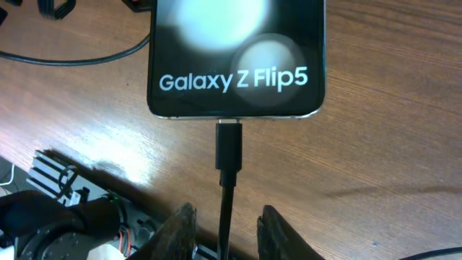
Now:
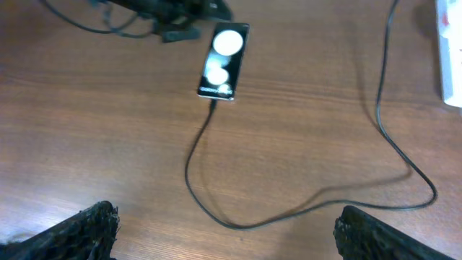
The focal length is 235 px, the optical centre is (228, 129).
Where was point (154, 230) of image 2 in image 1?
[254, 201]
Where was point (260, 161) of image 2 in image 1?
[430, 148]
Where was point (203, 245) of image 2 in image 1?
[318, 236]
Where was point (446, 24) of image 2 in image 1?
out of view
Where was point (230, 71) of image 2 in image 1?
out of view
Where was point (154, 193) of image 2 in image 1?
[259, 157]
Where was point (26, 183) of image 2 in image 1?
[106, 108]
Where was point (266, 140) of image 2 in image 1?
[452, 118]
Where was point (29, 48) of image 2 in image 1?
out of view
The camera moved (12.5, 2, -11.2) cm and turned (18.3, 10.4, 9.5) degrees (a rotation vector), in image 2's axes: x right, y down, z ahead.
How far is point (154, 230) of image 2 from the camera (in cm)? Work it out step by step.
In image 1: (254, 201)
Lens distortion: small
With the camera's turn undone = (254, 201) rotated by (-18.3, -10.4, -9.5) degrees = (232, 291)
Disparity in x = 232 − 154 = 78 px
Pixels from centre = 232 − 228 = 4 px
Depth = (focal length × move right − pixels from centre × move ahead) ÷ disparity = (235 × 12.5 − 4 × (-11.2)) ÷ 78 = (2937.5 − (-44.8)) ÷ 78 = 2982.3 ÷ 78 = 38.2 cm
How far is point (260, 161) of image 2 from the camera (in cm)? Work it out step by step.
In image 1: (430, 148)
Lens distortion: small
With the camera's turn undone = (430, 148) rotated by (-18.3, -10.4, -9.5) degrees = (380, 191)
Disparity in x = 380 − 260 = 120 px
Pixels from centre = 380 − 228 = 152 px
Depth = (focal length × move right − pixels from centre × move ahead) ÷ disparity = (235 × 12.5 − 152 × (-11.2)) ÷ 120 = (2937.5 − (-1702.4)) ÷ 120 = 4639.9 ÷ 120 = 38.7 cm
